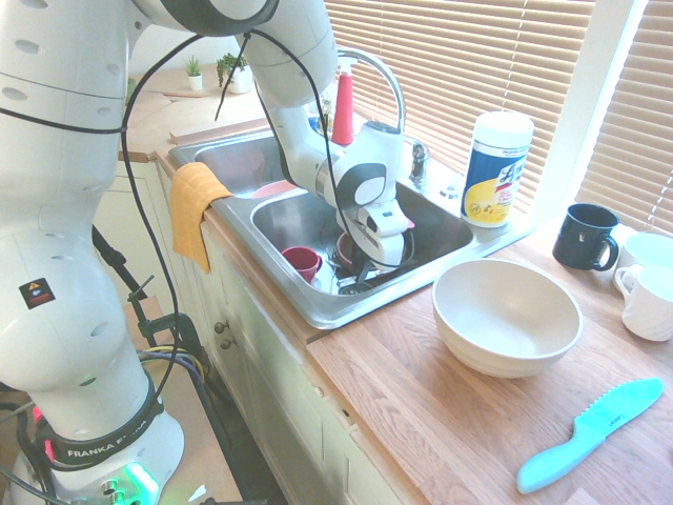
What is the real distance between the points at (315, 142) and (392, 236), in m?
0.216
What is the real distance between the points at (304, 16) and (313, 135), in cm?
28.3
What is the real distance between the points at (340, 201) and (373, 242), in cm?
15.7
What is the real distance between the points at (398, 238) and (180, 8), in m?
0.525
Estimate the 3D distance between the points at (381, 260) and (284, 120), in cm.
30.7
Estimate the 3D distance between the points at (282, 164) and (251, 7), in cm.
39.7
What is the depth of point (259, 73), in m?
0.487
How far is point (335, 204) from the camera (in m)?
0.673
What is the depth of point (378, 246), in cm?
78.1
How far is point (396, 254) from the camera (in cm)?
76.6
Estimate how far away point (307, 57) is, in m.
0.463
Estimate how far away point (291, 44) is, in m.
0.444
